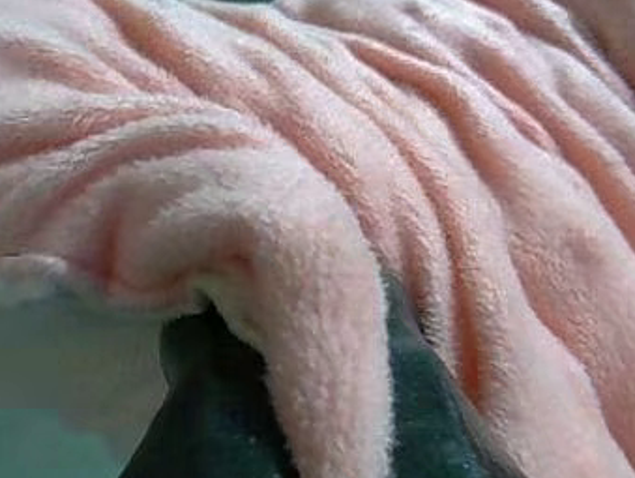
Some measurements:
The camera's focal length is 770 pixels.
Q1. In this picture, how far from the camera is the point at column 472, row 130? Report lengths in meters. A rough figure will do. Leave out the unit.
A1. 0.13

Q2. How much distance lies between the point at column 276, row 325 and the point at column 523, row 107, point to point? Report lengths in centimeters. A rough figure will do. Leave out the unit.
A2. 10

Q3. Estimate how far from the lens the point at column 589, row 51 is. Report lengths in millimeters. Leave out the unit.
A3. 163

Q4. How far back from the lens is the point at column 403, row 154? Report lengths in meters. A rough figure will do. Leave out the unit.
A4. 0.11

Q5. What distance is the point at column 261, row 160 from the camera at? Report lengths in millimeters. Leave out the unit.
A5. 80

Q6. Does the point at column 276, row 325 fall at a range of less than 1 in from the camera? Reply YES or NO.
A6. NO

